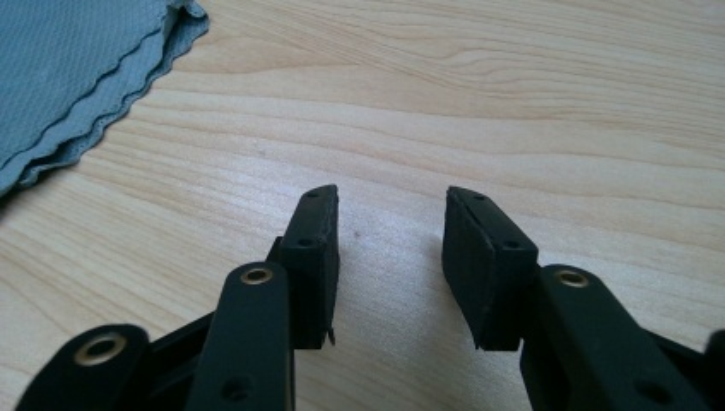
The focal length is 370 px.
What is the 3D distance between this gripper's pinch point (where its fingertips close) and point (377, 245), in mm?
7

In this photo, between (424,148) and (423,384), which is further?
(424,148)

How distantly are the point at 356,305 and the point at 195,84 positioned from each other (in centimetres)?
11.0

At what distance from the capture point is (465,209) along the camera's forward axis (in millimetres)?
82

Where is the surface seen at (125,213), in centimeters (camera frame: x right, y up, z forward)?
(-7.6, -0.3, 11.9)

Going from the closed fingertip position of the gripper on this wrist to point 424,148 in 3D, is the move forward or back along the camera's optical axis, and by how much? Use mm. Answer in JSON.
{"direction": "forward", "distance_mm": 18}

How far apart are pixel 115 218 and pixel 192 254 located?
0.030 meters

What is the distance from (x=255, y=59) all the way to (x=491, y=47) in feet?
0.328

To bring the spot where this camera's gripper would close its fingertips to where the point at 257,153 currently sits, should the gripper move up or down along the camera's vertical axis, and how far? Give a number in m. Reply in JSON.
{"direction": "up", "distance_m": 0.025}

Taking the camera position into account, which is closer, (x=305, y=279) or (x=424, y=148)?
(x=305, y=279)

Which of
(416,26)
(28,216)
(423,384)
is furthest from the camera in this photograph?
(416,26)

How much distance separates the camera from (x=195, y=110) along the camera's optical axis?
14.2cm

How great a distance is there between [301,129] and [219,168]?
0.105 feet

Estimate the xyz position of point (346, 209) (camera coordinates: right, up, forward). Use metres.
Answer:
(-0.005, -0.001, 0.119)

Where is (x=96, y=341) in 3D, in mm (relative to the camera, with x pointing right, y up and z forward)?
(-40, -21, 56)

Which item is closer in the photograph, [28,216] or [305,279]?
[305,279]

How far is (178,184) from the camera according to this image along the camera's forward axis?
0.409 ft

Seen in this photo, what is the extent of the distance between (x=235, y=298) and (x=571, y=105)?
0.454 ft

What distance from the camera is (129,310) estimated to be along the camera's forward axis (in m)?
0.104

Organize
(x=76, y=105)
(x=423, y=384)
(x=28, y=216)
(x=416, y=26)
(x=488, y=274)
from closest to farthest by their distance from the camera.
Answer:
(x=488, y=274)
(x=423, y=384)
(x=28, y=216)
(x=76, y=105)
(x=416, y=26)

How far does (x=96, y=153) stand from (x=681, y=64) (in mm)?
229

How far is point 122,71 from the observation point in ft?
0.495

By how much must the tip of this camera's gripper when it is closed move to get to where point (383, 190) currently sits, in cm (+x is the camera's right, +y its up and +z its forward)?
(-0.2, 1.1, 1.0)

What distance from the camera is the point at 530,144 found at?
131 mm

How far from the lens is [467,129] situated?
13.5cm

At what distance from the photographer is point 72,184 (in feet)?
0.411

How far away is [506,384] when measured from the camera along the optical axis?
0.093 metres
